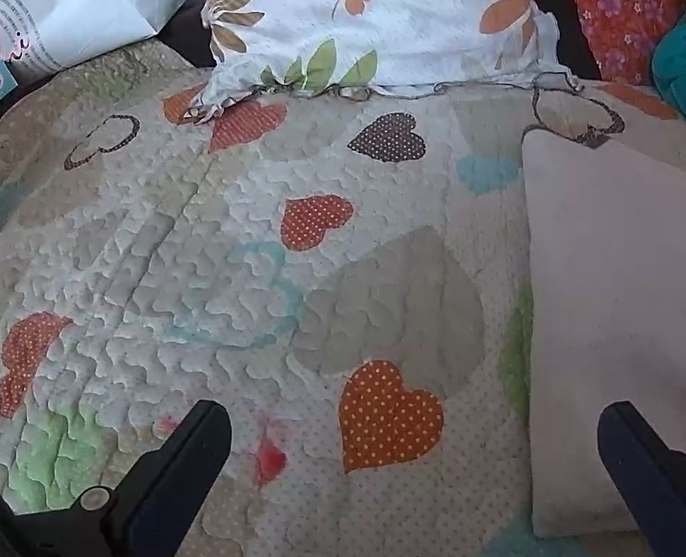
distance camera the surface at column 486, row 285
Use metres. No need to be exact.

~0.25 m

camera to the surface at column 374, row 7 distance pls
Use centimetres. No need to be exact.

~38 cm

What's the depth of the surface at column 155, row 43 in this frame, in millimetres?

~589 mm

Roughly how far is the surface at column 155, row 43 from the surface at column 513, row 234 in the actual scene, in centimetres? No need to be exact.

~64 cm

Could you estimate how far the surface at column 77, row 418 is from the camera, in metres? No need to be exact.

~0.22 m

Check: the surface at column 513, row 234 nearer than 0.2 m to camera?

No

